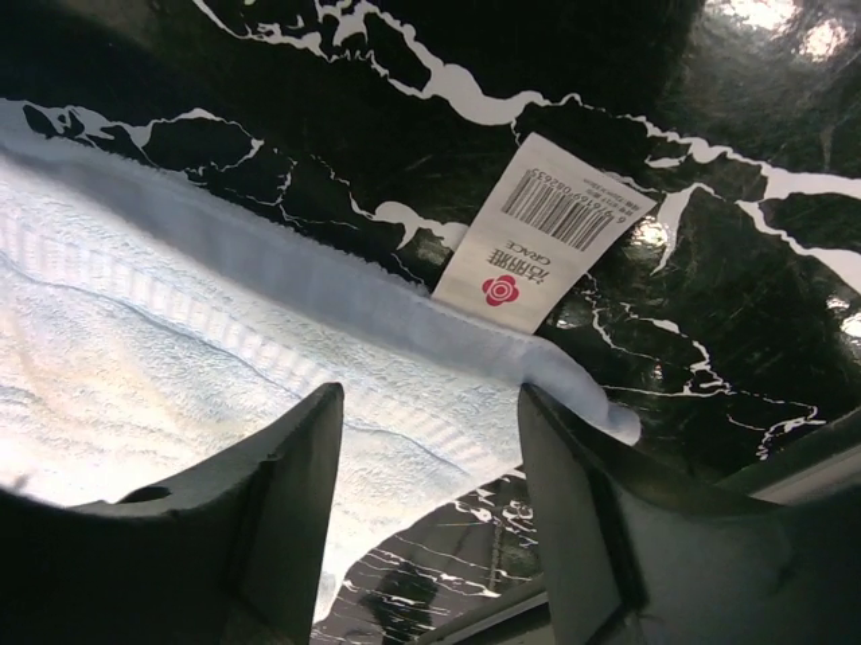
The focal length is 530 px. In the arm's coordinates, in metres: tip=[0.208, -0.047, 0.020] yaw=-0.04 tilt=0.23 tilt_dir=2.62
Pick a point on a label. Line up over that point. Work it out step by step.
Label: at (554, 214)
Going straight down, the gripper lands at: (436, 369)
Error right in the image ≈ 0.026 m
Error up in the image ≈ 0.054 m
Image right, in the arm's axes = (cos(yaw), sin(yaw)) = (cos(-0.04), sin(-0.04)) = (0.999, -0.040)
Image up, in the arm's axes = (-sin(yaw), cos(yaw)) = (0.040, 0.999)
Move = error right · image right + error up · image up = 0.026 · (0.999, -0.040) + 0.054 · (0.040, 0.999) = (0.028, 0.053) m
Goal = tip + move = (0.208, -0.047) + (0.028, 0.053) = (0.236, 0.006) m
Length of the move = √(0.028² + 0.053²) = 0.060 m
Lined up before moving (within 0.02 m)? 0.060 ≥ 0.02, so no
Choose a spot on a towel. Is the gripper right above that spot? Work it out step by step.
Towel: at (168, 319)
Going straight down, the gripper lands at: (436, 369)
Error right in the image ≈ -0.086 m
Error up in the image ≈ 0.006 m
Image right, in the arm's axes = (cos(yaw), sin(yaw)) = (cos(-0.04), sin(-0.04)) = (0.999, -0.040)
Image up, in the arm's axes = (-sin(yaw), cos(yaw)) = (0.040, 0.999)
Move = error right · image right + error up · image up = -0.086 · (0.999, -0.040) + 0.006 · (0.040, 0.999) = (-0.086, 0.009) m
Goal = tip + move = (0.208, -0.047) + (-0.086, 0.009) = (0.122, -0.038) m
Length of the move = √((-0.086)² + 0.009²) = 0.086 m
Lined up (within 0.02 m)? 0.086 ≥ 0.02, so no
